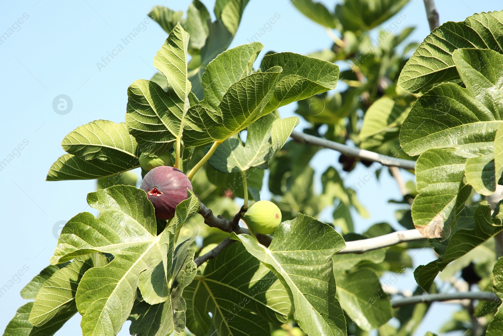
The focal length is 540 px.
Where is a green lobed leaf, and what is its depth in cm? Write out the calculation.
Position in the image: (158, 103)
Endpoints: (146, 153), (181, 26)
Size in the image = √((181 − 146)² + (153 − 26)²) = 132 px
True size ≈ 11.8 cm
Depth = focal length × true size ÷ size in the image = 540 × 11.8 ÷ 132 = 48.3 cm
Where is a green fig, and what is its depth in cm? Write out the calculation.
Position in the image: (263, 217)
Endpoints: (243, 217), (280, 217)
Size in the image = 280 − 243 = 37 px
True size ≈ 3.6 cm
Depth = focal length × true size ÷ size in the image = 540 × 3.6 ÷ 37 = 52.5 cm
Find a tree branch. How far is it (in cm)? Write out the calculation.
Position in the image: (353, 151)
Endpoints: (290, 135), (414, 166)
Size in the image = √((414 − 290)² + (166 − 135)²) = 128 px
True size ≈ 16.1 cm
Depth = focal length × true size ÷ size in the image = 540 × 16.1 ÷ 128 = 67.9 cm
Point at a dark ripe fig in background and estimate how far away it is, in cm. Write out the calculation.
Position in the image: (166, 189)
Endpoints: (166, 166), (166, 219)
Size in the image = 219 − 166 = 53 px
True size ≈ 4.6 cm
Depth = focal length × true size ÷ size in the image = 540 × 4.6 ÷ 53 = 46.9 cm
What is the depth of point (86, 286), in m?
0.432
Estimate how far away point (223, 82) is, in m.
0.487
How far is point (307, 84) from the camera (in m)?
0.453
